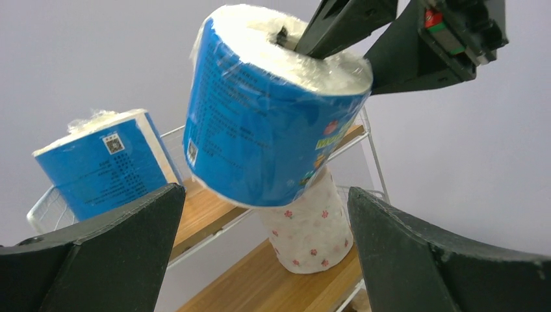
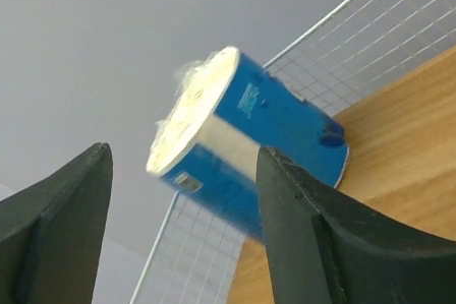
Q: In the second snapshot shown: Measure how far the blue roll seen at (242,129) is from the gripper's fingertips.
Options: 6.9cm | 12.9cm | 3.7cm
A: 12.9cm
